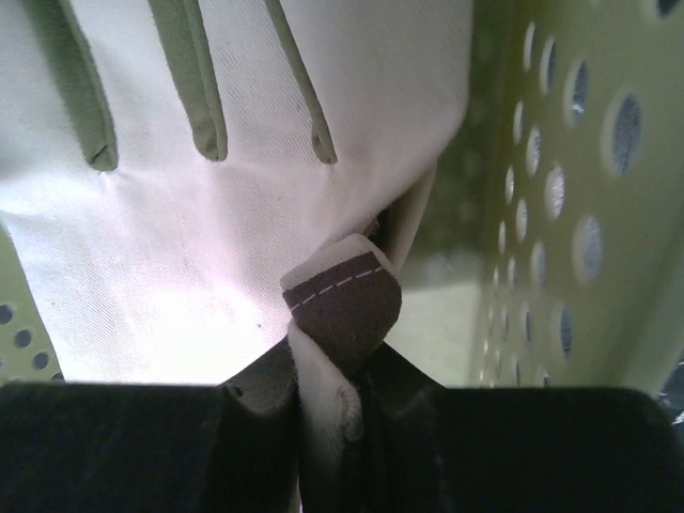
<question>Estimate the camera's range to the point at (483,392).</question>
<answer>It's 0.033 m away.</answer>
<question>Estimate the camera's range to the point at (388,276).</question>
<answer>It's 0.090 m away.</answer>
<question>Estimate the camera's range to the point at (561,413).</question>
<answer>It's 0.032 m away.</answer>
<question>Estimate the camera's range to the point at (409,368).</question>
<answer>It's 0.090 m away.</answer>
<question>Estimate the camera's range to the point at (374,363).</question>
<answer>It's 0.092 m away.</answer>
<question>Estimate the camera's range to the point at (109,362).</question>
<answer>It's 0.168 m away.</answer>
